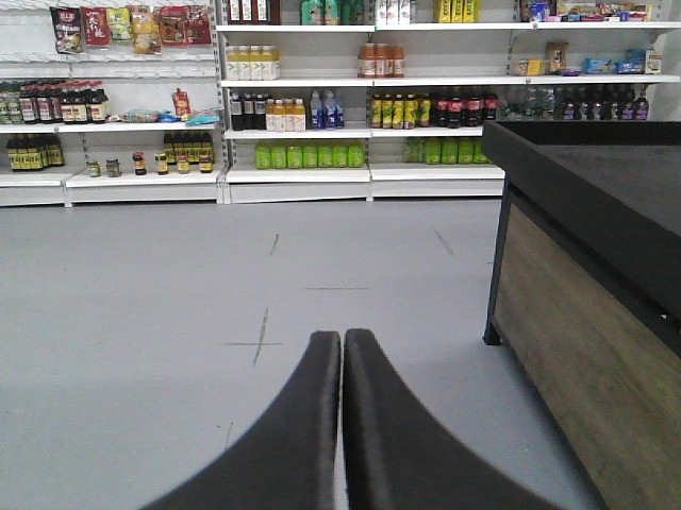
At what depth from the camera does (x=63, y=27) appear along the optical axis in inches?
121.56

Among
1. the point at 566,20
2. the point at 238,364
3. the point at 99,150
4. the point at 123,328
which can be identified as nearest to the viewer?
the point at 238,364

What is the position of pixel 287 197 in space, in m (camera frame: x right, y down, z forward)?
(-0.307, -0.259, 3.210)

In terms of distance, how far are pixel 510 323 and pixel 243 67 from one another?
214.9cm

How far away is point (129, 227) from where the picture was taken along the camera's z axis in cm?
283.3

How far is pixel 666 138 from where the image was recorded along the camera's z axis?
62.92 inches

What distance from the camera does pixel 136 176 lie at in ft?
10.533

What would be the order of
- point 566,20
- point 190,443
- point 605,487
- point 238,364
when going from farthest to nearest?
point 566,20 > point 238,364 > point 190,443 > point 605,487

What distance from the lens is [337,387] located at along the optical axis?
0.093 m

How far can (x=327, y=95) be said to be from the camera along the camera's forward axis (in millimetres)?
3135

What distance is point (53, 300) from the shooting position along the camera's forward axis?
209.2cm

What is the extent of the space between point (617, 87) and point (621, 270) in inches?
110.88

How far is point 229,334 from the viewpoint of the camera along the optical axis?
6.080 ft

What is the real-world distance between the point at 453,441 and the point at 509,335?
1.606 meters

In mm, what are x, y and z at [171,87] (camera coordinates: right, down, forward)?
(-1041, -954, 3317)

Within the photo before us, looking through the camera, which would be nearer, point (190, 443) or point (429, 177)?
point (190, 443)

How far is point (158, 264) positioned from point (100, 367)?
78.2 cm

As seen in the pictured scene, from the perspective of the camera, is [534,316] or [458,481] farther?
[534,316]

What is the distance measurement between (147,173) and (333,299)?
70.49 inches

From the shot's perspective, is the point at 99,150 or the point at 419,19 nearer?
the point at 419,19

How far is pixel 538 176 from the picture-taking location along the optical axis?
1210 mm

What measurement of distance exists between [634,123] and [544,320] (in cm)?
71.1

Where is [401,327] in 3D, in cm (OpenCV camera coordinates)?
(22.7, 31.8, 188.0)
